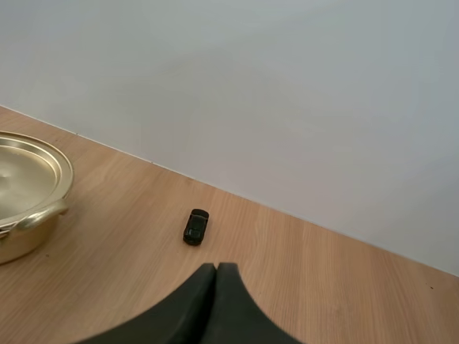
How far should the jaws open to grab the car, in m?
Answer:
0.027
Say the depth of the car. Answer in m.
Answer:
0.427
